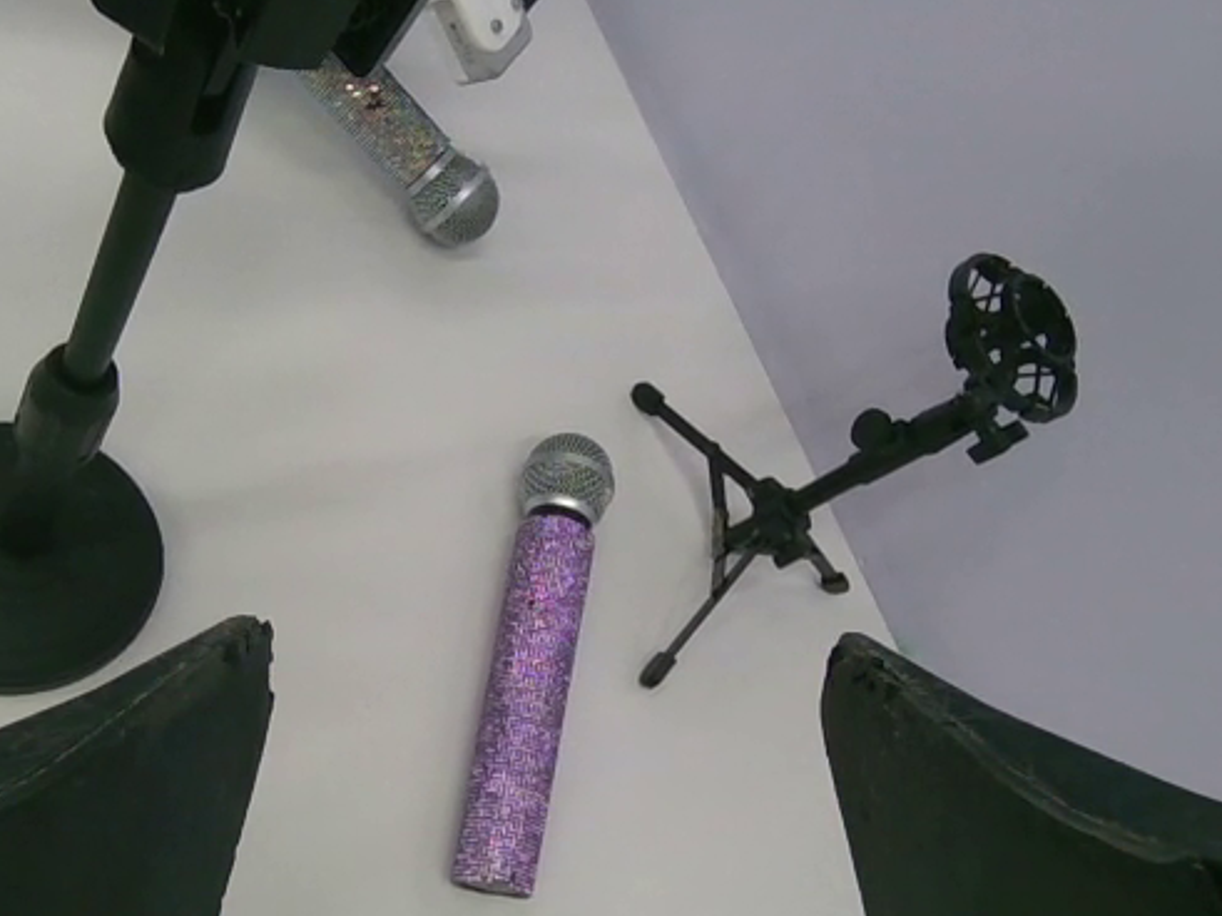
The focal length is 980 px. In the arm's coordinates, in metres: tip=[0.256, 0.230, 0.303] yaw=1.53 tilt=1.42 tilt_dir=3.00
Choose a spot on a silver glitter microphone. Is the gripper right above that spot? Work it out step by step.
Silver glitter microphone: pixel (451, 195)
Going straight down, the gripper lands at: (123, 896)
Gap right in the image ≈ 0.078 m
Gap up in the image ≈ 0.356 m
Image right, in the arm's axes = (cos(yaw), sin(yaw)) = (cos(1.53), sin(1.53)) = (0.041, 0.999)
Image up, in the arm's axes = (-sin(yaw), cos(yaw)) = (-0.999, 0.041)
Move = gap right · image right + gap up · image up = 0.078 · (0.041, 0.999) + 0.356 · (-0.999, 0.041) = (-0.352, 0.093) m
New position = tip + move = (0.256, 0.230) + (-0.352, 0.093) = (-0.096, 0.323) m
Distance to move = √((-0.352)² + 0.093²) = 0.364 m
Lined up (within 0.02 m)? 0.364 ≥ 0.02, so no
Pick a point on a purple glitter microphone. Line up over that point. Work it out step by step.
Purple glitter microphone: pixel (568, 484)
Going straight down, the gripper lands at: (123, 896)
Gap right in the image ≈ 0.163 m
Gap up in the image ≈ 0.210 m
Image right, in the arm's axes = (cos(yaw), sin(yaw)) = (cos(1.53), sin(1.53)) = (0.041, 0.999)
Image up, in the arm's axes = (-sin(yaw), cos(yaw)) = (-0.999, 0.041)
Move = gap right · image right + gap up · image up = 0.163 · (0.041, 0.999) + 0.210 · (-0.999, 0.041) = (-0.203, 0.171) m
New position = tip + move = (0.256, 0.230) + (-0.203, 0.171) = (0.053, 0.401) m
Distance to move = √((-0.203)² + 0.171²) = 0.265 m
Lined up before the move (within 0.02 m)? 0.265 ≥ 0.02, so no
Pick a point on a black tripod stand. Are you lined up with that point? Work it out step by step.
Black tripod stand: pixel (1011, 332)
Going straight down, the gripper lands at: (123, 896)
Gap right in the image ≈ 0.332 m
Gap up in the image ≈ 0.281 m
Image right, in the arm's axes = (cos(yaw), sin(yaw)) = (cos(1.53), sin(1.53)) = (0.041, 0.999)
Image up, in the arm's axes = (-sin(yaw), cos(yaw)) = (-0.999, 0.041)
Move = gap right · image right + gap up · image up = 0.332 · (0.041, 0.999) + 0.281 · (-0.999, 0.041) = (-0.267, 0.343) m
New position = tip + move = (0.256, 0.230) + (-0.267, 0.343) = (-0.011, 0.573) m
Distance to move = √((-0.267)² + 0.343²) = 0.435 m
Lined up (within 0.02 m)? 0.435 ≥ 0.02, so no
